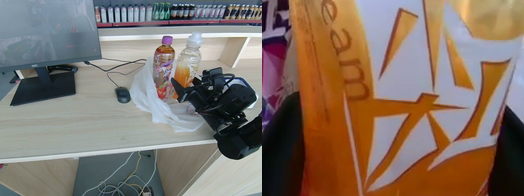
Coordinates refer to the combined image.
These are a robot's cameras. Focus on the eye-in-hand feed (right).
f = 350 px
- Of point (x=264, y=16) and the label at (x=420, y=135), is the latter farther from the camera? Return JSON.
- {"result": false}
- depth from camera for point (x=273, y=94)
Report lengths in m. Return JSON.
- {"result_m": 0.13}
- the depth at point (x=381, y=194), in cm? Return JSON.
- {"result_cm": 9}
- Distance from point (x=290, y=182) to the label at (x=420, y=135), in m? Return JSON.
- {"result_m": 0.04}
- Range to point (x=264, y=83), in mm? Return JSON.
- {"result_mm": 127}
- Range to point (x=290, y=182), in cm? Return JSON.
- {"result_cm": 9}
